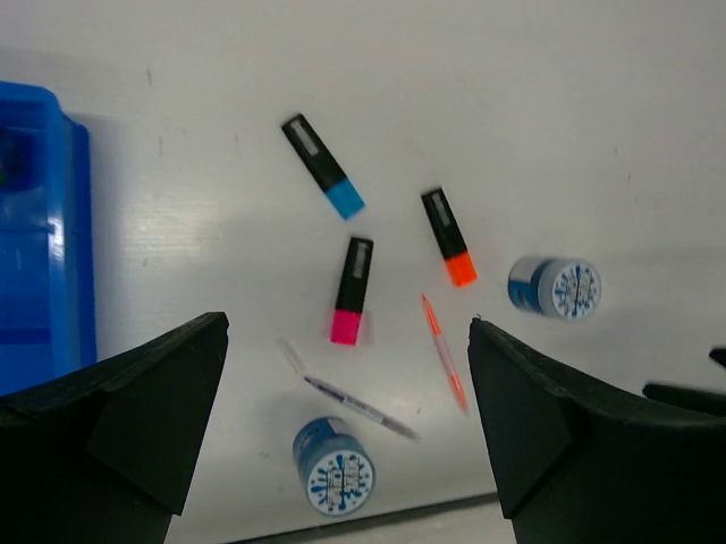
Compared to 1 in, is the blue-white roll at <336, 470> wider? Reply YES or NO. YES
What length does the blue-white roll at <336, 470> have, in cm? 8.7 cm
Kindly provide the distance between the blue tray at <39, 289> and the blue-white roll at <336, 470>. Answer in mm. 288 mm
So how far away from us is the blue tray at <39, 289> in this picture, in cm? 35.9 cm
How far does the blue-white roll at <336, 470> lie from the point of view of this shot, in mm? 380 mm
